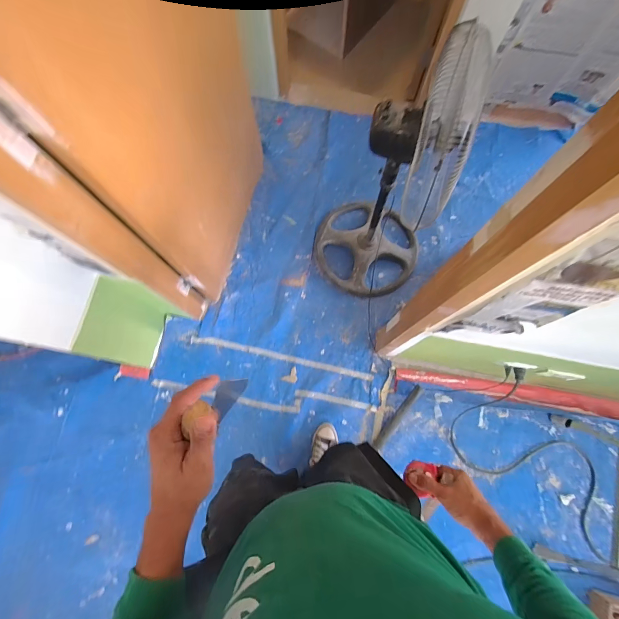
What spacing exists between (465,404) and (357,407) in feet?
1.43

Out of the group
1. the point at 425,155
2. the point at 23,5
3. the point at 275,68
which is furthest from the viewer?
the point at 275,68

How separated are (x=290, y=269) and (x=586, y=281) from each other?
115.3cm

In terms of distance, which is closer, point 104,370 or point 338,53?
point 104,370

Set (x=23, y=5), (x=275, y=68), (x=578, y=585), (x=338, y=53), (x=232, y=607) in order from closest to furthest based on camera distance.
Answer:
(x=232, y=607)
(x=23, y=5)
(x=578, y=585)
(x=275, y=68)
(x=338, y=53)

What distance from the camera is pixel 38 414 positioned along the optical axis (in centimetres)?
138.6

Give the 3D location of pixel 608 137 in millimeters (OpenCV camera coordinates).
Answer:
(279, -161, 308)

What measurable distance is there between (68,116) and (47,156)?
0.08m

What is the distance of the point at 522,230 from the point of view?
424 mm

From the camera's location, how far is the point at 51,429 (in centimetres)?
130.7

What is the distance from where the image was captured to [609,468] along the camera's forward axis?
1234 millimetres

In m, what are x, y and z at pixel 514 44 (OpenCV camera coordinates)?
(0.845, -1.094, 1.363)

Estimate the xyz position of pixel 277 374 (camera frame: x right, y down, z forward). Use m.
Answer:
(-0.133, 0.274, 1.396)

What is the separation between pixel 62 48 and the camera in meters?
0.53

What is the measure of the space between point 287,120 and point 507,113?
1.11 meters

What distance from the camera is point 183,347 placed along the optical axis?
142.8 cm

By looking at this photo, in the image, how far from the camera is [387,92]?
1.74m

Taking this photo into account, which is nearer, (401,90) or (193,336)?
(193,336)

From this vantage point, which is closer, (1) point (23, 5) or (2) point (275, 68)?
(1) point (23, 5)

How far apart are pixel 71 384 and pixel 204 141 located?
1115 millimetres

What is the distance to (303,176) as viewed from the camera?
63.37 inches

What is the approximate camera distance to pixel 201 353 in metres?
1.42

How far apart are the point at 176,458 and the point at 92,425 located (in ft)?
4.24
